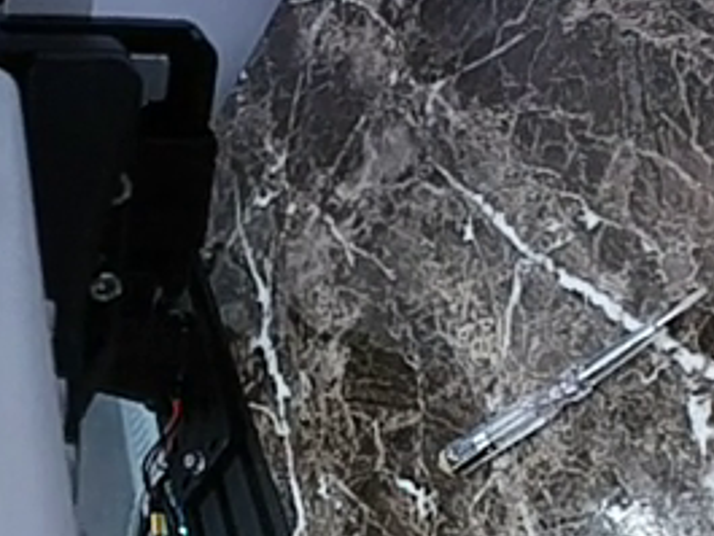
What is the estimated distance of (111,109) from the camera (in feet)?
0.49

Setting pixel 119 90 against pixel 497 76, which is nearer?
pixel 119 90

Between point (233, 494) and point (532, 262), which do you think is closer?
point (532, 262)

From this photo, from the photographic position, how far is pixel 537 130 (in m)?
0.39

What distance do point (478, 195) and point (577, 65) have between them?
0.07 meters

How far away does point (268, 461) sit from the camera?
1.620ft

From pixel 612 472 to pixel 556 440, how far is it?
3.1 cm

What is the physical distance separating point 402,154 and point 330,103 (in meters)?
0.10

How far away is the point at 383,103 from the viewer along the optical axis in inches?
19.58

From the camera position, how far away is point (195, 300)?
611 millimetres

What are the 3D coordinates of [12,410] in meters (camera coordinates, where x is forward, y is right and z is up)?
(0.079, -0.031, -0.013)

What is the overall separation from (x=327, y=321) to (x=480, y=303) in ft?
0.38

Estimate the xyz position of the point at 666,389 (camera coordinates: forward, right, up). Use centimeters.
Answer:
(30.5, 10.7, -4.1)

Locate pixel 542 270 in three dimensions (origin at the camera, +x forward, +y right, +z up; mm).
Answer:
(369, 75, -1)

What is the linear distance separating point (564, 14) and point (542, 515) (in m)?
0.21

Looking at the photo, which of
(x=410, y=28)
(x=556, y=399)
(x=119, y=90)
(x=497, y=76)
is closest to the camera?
(x=119, y=90)

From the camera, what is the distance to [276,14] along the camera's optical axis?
2.107 feet

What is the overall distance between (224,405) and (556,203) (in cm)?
25.5

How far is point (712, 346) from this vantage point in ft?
0.96

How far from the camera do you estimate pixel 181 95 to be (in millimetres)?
184

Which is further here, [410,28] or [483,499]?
[410,28]

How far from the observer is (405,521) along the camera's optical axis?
390 mm

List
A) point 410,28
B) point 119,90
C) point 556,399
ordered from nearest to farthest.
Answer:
point 119,90, point 556,399, point 410,28
